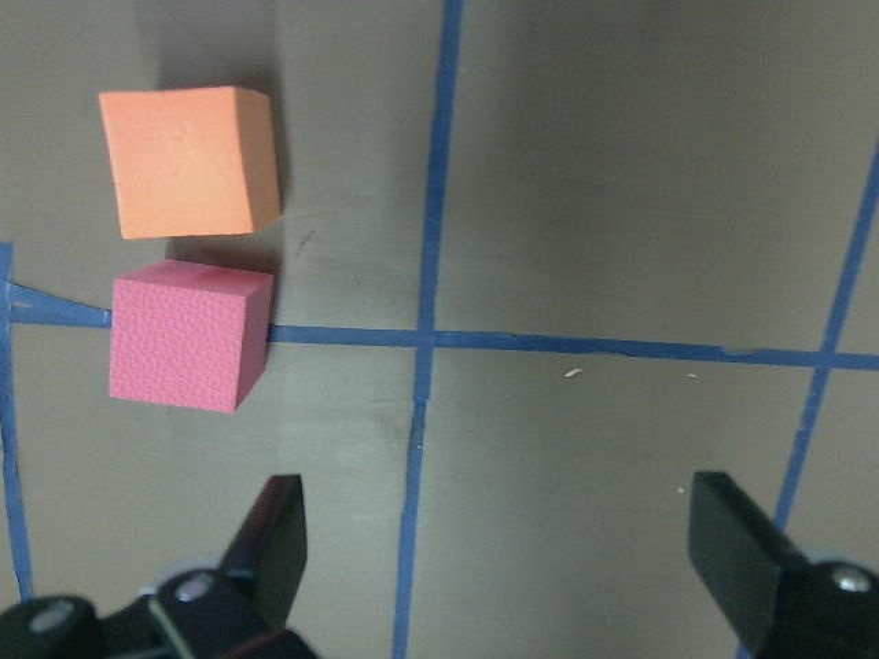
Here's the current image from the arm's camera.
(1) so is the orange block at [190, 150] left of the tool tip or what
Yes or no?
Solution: yes
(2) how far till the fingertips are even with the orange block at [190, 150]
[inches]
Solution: 5.1 in
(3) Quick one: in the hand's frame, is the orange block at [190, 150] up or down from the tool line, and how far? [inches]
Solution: up: 3.5 in
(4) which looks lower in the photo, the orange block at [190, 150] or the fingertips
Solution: the fingertips
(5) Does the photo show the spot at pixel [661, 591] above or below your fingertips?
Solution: below
